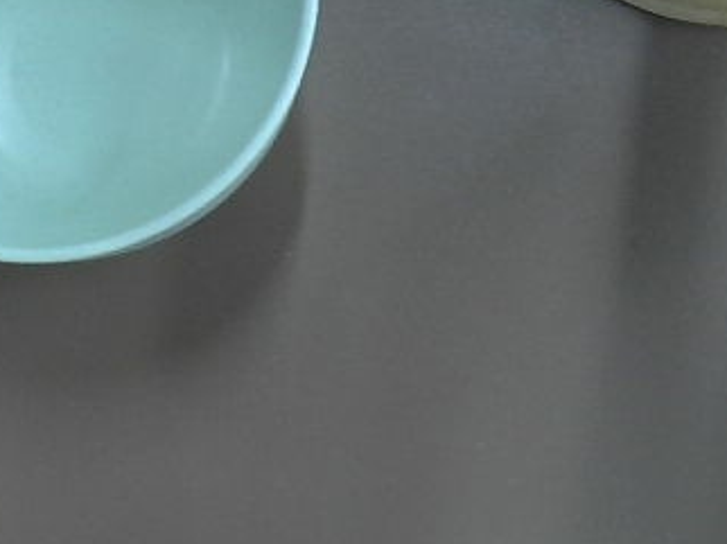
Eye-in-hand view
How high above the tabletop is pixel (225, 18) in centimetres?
1.6
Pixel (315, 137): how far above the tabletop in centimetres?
0.0
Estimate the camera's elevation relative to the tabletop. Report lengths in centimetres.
29.7
